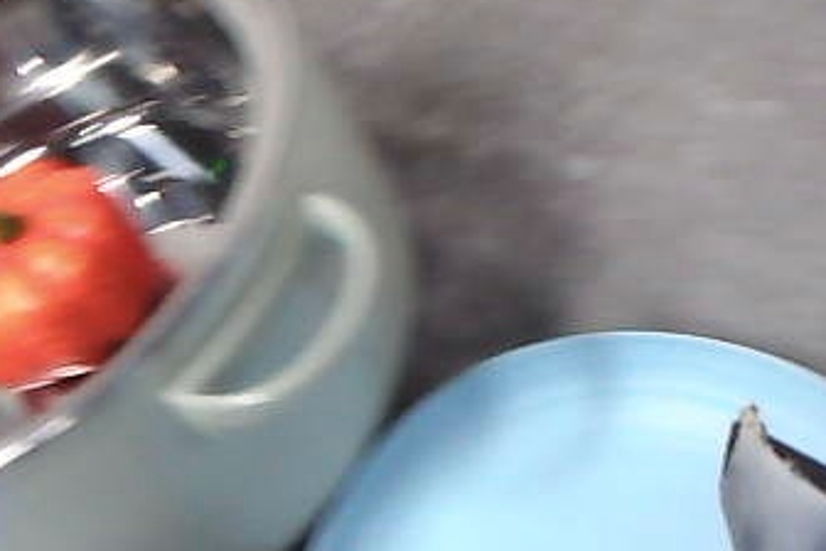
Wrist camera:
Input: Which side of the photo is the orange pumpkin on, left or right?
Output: Left
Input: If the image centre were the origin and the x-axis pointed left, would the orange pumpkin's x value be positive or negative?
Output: Positive
